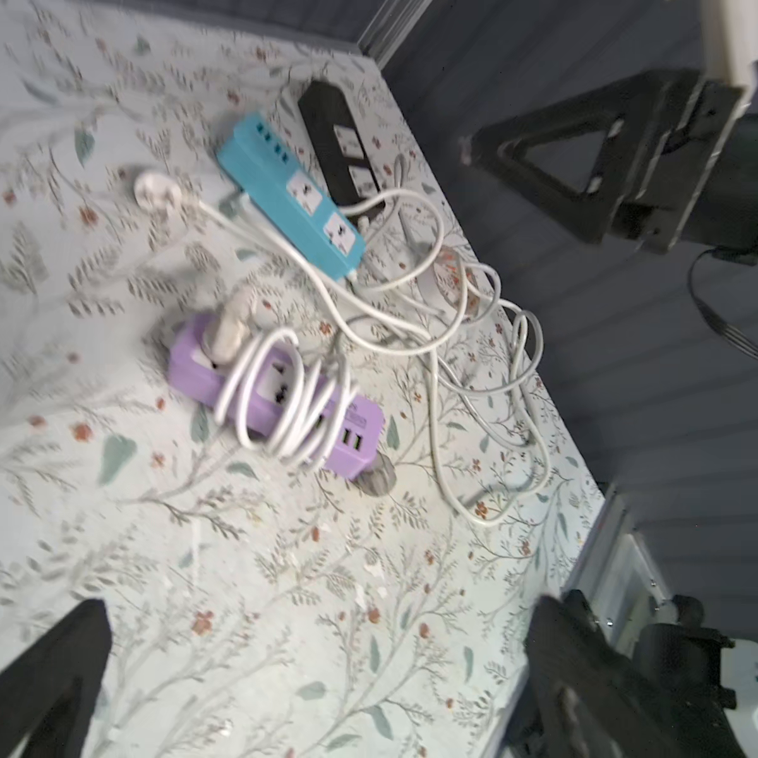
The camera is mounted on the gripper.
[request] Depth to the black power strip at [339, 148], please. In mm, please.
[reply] 468 mm
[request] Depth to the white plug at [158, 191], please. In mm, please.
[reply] 329 mm
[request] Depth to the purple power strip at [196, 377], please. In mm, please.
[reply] 289 mm
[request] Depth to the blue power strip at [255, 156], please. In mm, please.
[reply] 372 mm
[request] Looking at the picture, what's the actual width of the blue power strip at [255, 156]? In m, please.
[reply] 0.055 m
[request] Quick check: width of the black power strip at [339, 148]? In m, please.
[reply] 0.057 m
